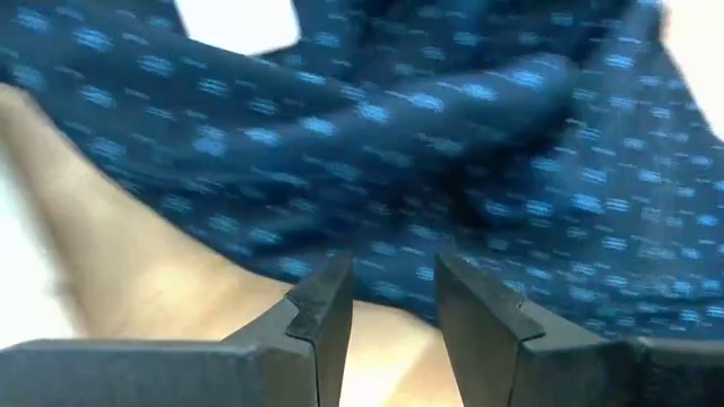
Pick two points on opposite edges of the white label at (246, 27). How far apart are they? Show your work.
Actual size ≈ 4.4 cm
Edge pixels: (184, 27), (299, 27)
Size in the image = 299 − 184 = 115 px
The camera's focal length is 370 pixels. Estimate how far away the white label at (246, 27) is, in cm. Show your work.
Distance from the camera = focal length × actual size ÷ size in the image = 370 × 4.4 ÷ 115 = 14.2 cm
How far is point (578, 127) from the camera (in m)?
0.172
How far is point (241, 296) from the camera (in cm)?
13.6
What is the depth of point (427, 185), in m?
0.152
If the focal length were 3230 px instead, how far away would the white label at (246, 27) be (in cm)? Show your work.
Distance from the camera = focal length × actual size ÷ size in the image = 3230 × 4.4 ÷ 115 = 123.6 cm
